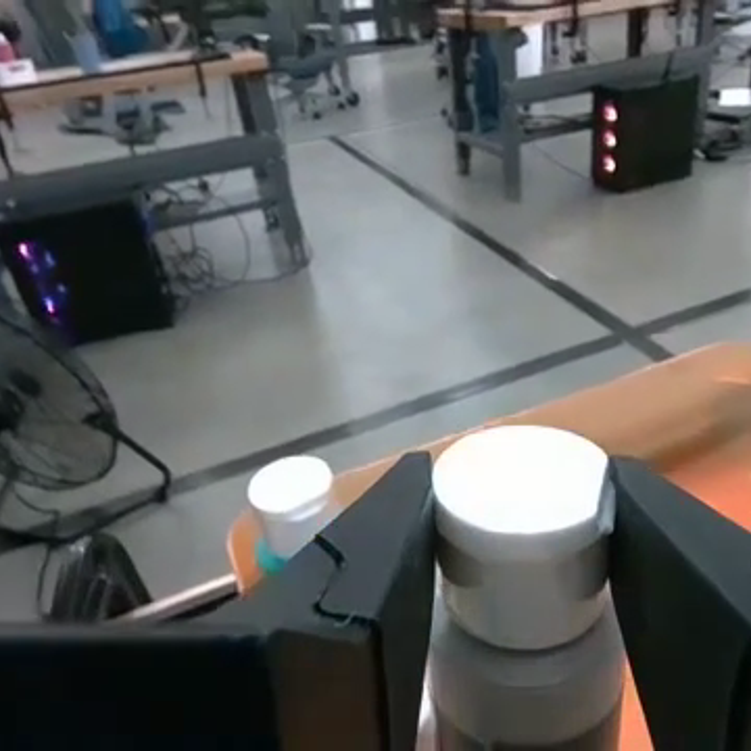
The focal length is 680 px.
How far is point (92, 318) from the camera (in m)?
2.46
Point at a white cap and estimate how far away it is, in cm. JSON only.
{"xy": [291, 482], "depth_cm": 21.5}
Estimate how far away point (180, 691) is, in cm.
3.5
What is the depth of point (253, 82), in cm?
278.4
